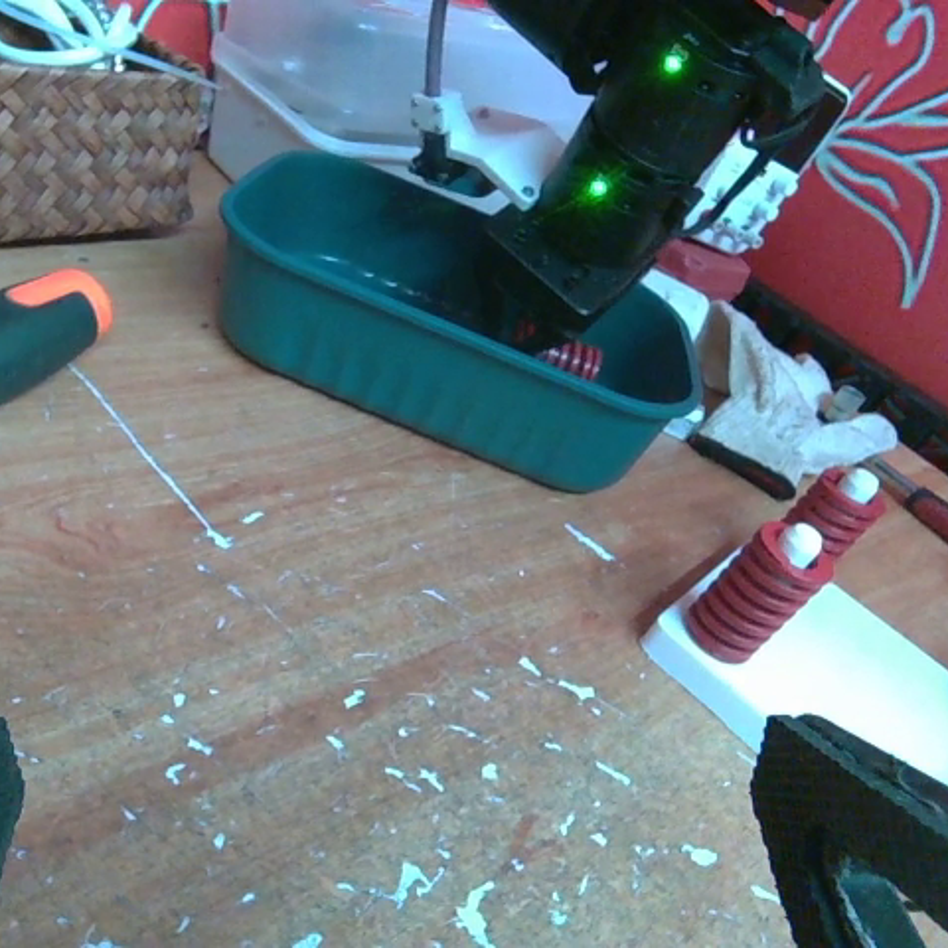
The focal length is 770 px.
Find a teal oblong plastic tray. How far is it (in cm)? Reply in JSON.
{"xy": [350, 287], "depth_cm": 32.5}
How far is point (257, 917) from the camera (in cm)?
19.3
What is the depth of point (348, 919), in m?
0.199
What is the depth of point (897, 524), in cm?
47.3
